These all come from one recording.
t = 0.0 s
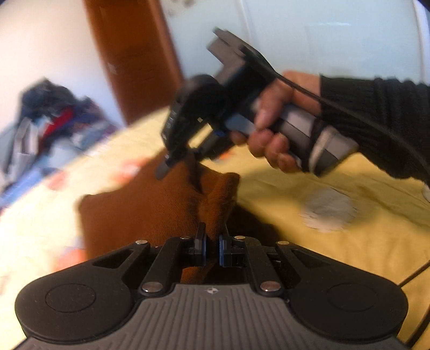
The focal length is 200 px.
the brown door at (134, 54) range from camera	1.98 m.
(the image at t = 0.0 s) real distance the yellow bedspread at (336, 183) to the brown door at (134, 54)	2.58 m.
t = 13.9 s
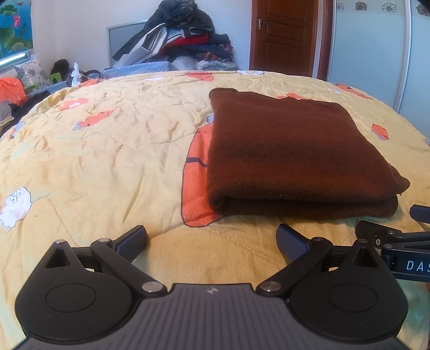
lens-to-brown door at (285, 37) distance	1.91 m.
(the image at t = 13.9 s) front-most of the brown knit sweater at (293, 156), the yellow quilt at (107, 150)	The brown knit sweater.
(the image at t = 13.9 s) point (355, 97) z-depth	0.51 m.
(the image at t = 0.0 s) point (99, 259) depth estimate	0.07 m.
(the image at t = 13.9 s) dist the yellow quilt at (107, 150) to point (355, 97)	0.72 m.
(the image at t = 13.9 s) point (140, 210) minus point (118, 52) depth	-1.58 m.
